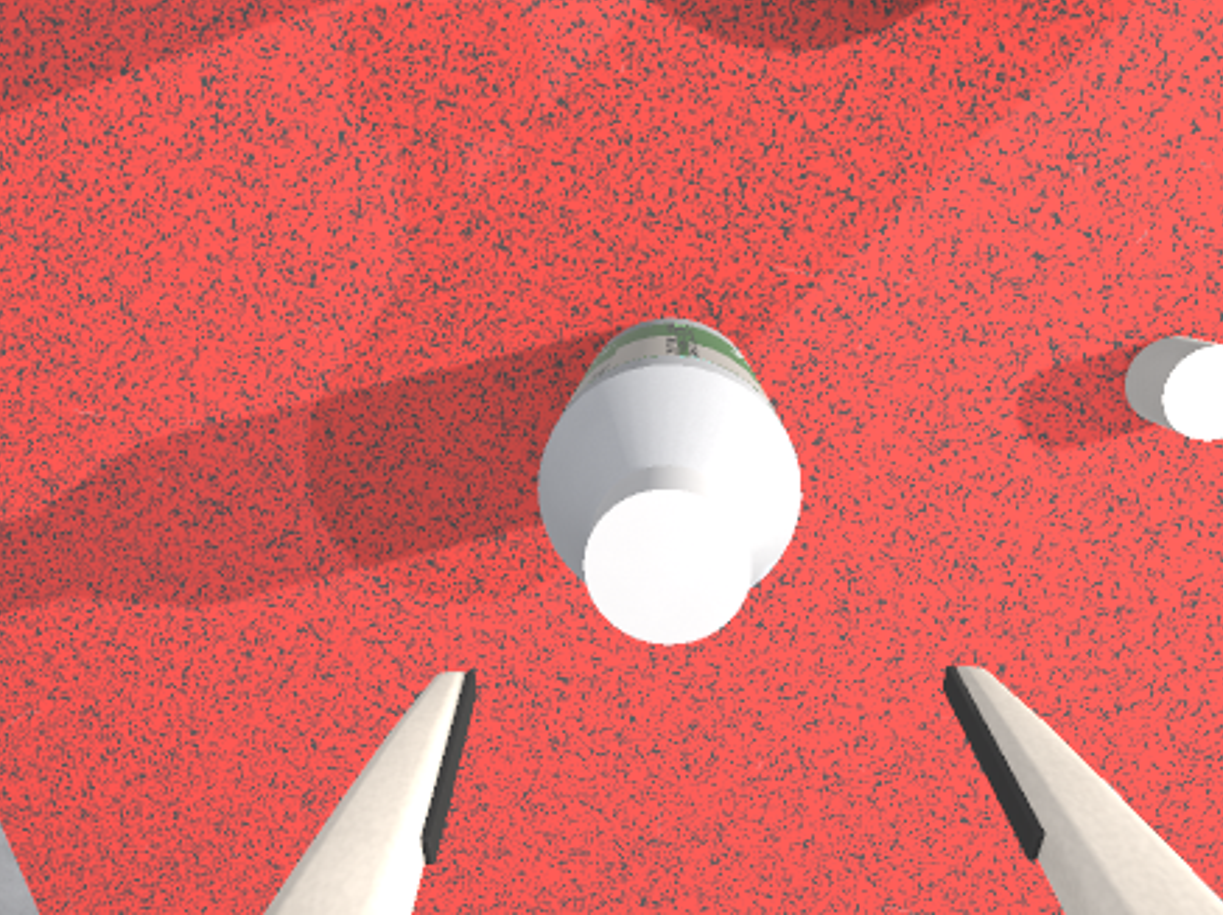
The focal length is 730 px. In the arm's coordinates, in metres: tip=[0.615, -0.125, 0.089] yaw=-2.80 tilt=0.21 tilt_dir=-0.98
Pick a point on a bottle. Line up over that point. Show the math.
Bottle: pixel (667, 496)
Going straight down, the gripper lands at: (701, 580)
Offset right in the image ≈ -0.006 m
Offset up in the image ≈ 0.016 m
Image right, in the arm's axes = (cos(yaw), sin(yaw)) = (cos(-2.80), sin(-2.80)) = (-0.942, -0.335)
Image up, in the arm's axes = (-sin(yaw), cos(yaw)) = (0.335, -0.942)
Move = offset right · image right + offset up · image up = -0.006 · (-0.942, -0.335) + 0.016 · (0.335, -0.942) = (0.011, -0.013) m
Goal = tip + move = (0.615, -0.125) + (0.011, -0.013) = (0.626, -0.138) m
Distance to move = √(0.011² + (-0.013)²) = 0.017 m
Lined up before the move (within 0.02 m)? 0.017 < 0.02, so yes
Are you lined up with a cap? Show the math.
Cap: pixel (1196, 387)
Going straight down, the gripper lands at: (701, 580)
Offset right in the image ≈ 0.152 m
Offset up in the image ≈ 0.013 m
Image right, in the arm's axes = (cos(yaw), sin(yaw)) = (cos(-2.80), sin(-2.80)) = (-0.942, -0.335)
Image up, in the arm's axes = (-sin(yaw), cos(yaw)) = (0.335, -0.942)
Move = offset right · image right + offset up · image up = 0.152 · (-0.942, -0.335) + 0.013 · (0.335, -0.942) = (-0.139, -0.063) m
Goal = tip + move = (0.615, -0.125) + (-0.139, -0.063) = (0.476, -0.188) m
Distance to move = √((-0.139)² + (-0.063)²) = 0.153 m
Lined up (within 0.02 m)? 0.153 ≥ 0.02, so no
